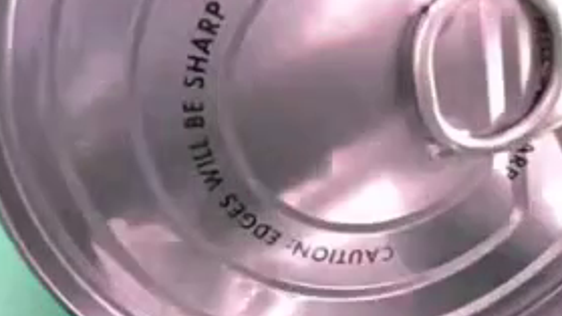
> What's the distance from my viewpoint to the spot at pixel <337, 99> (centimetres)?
The depth is 7.7 cm.
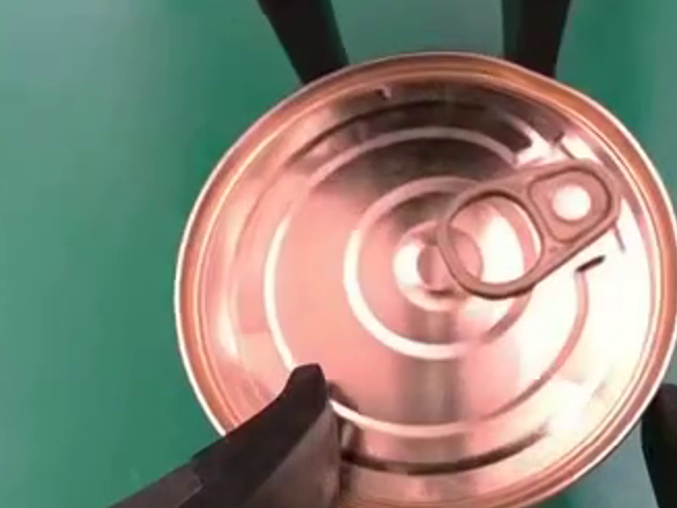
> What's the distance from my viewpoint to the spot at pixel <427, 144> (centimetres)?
The depth is 11.9 cm.
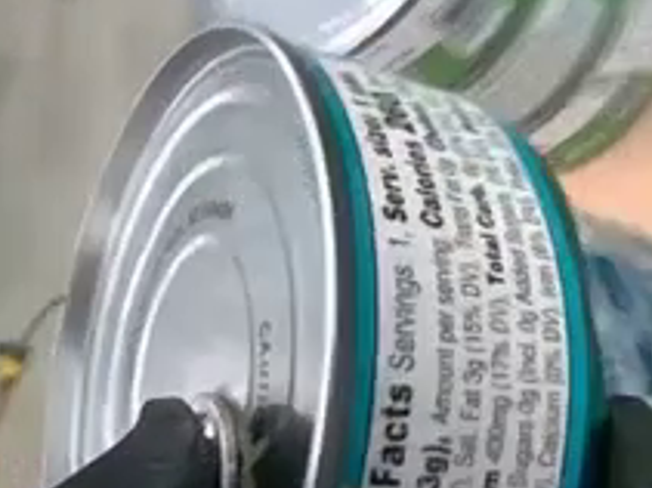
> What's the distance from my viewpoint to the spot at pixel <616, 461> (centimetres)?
The depth is 9.4 cm.
